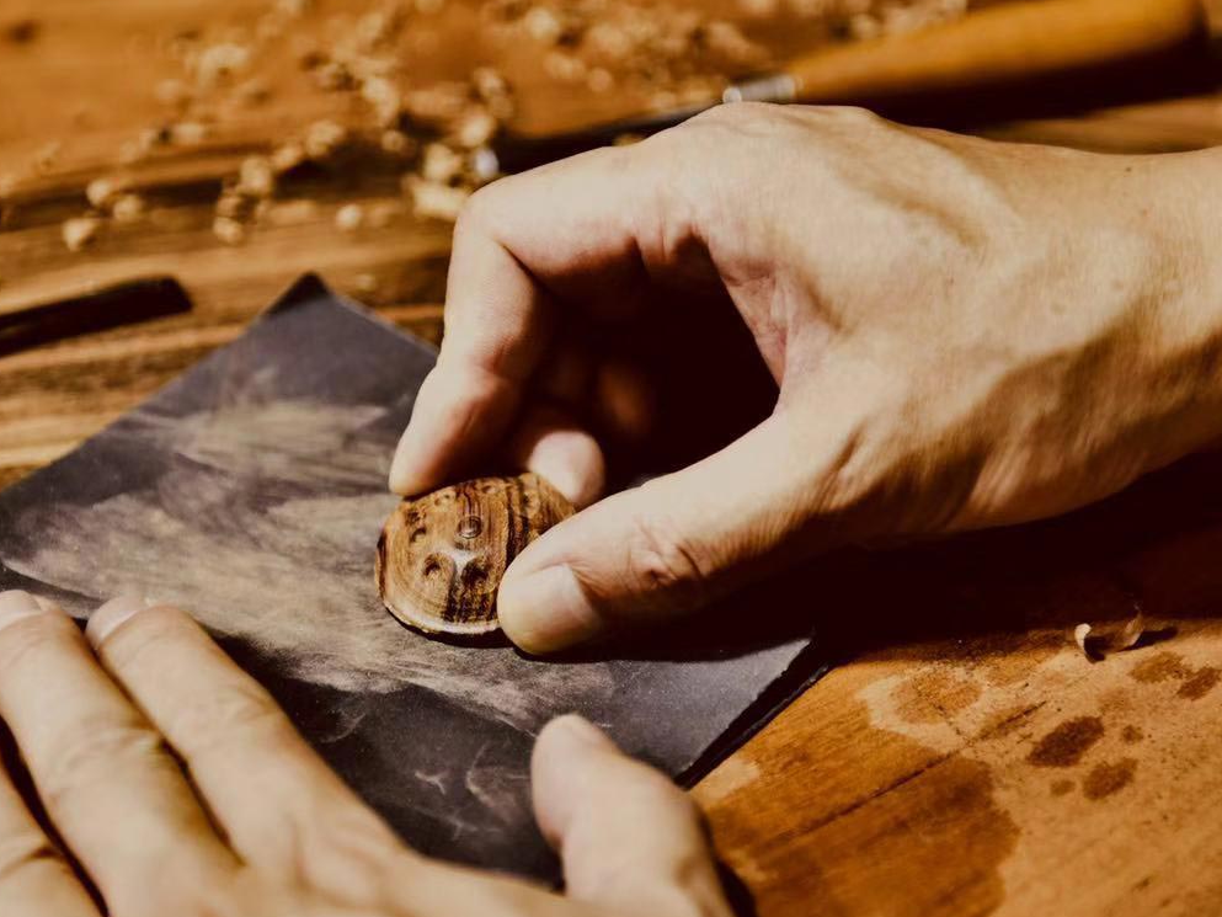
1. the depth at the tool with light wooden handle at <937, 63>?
approximately 38 cm
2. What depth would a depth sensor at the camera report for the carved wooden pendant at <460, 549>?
approximately 29 cm
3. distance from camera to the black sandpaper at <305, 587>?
approximately 31 cm
